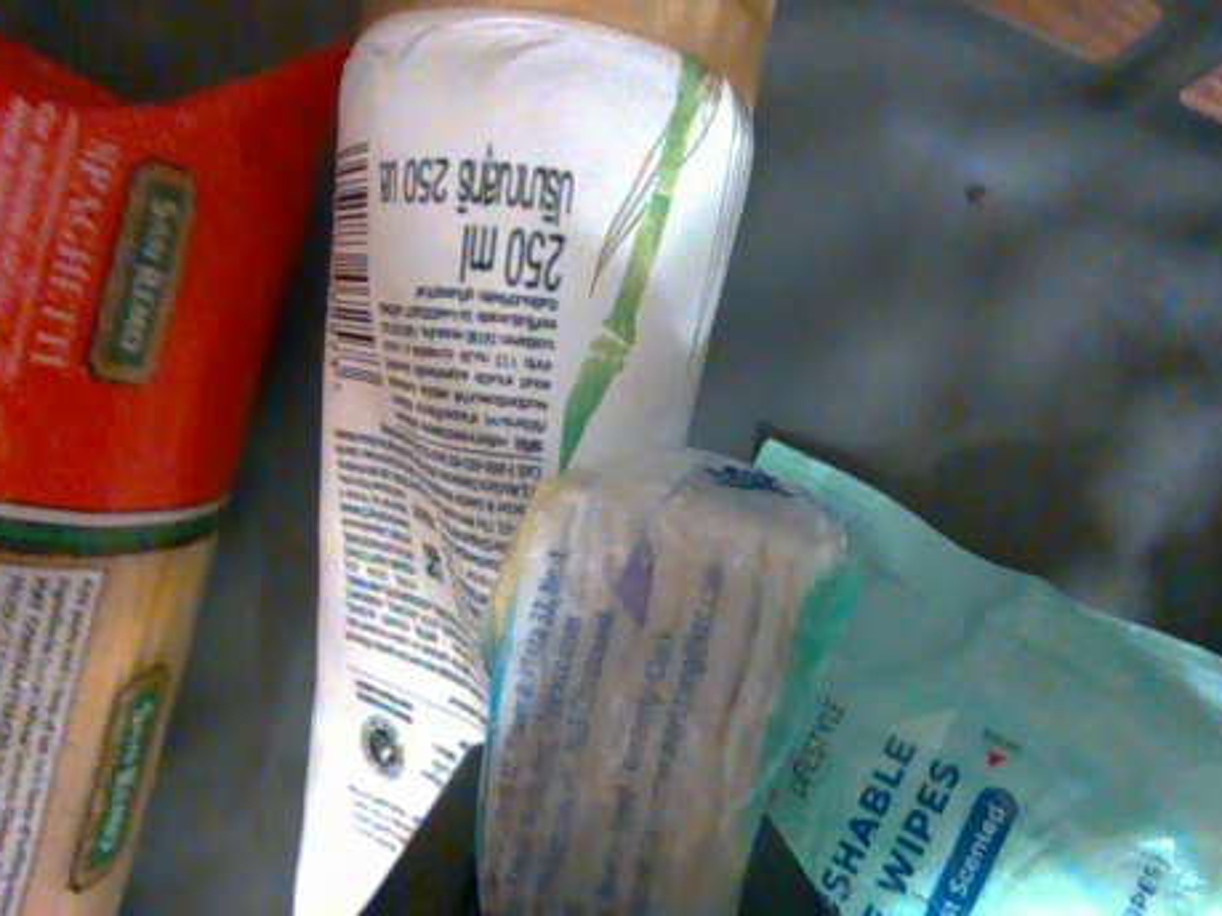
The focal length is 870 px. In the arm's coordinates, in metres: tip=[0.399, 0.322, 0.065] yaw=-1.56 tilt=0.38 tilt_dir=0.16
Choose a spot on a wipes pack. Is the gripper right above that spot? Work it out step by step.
Wipes pack: pixel (1028, 773)
Where the gripper would land: (596, 786)
Offset right in the image ≈ 0.049 m
Offset up in the image ≈ 0.000 m
Image right, in the arm's axes = (cos(yaw), sin(yaw)) = (cos(-1.56), sin(-1.56)) = (0.011, -1.000)
Image up, in the arm's axes = (-sin(yaw), cos(yaw)) = (1.000, 0.011)
Move = offset right × image right + offset up × image up = 0.049 × (0.011, -1.000) + 0.000 × (1.000, 0.011) = (0.001, -0.049) m
New position = tip + move = (0.399, 0.322) + (0.001, -0.049) = (0.400, 0.273) m
Length of the move = √(0.001² + (-0.049)²) = 0.049 m
Lined up (within 0.02 m)? 0.049 ≥ 0.02, so no
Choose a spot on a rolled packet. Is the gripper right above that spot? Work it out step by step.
Rolled packet: pixel (642, 664)
Where the gripper would land: (596, 786)
Offset right in the image ≈ 0.005 m
Offset up in the image ≈ 0.023 m
Image right, in the arm's axes = (cos(yaw), sin(yaw)) = (cos(-1.56), sin(-1.56)) = (0.011, -1.000)
Image up, in the arm's axes = (-sin(yaw), cos(yaw)) = (1.000, 0.011)
Move = offset right × image right + offset up × image up = 0.005 × (0.011, -1.000) + 0.023 × (1.000, 0.011) = (0.023, -0.005) m
New position = tip + move = (0.399, 0.322) + (0.023, -0.005) = (0.422, 0.317) m
Length of the move = √(0.023² + (-0.005)²) = 0.024 m
Lined up (within 0.02 m)? 0.024 ≥ 0.02, so no
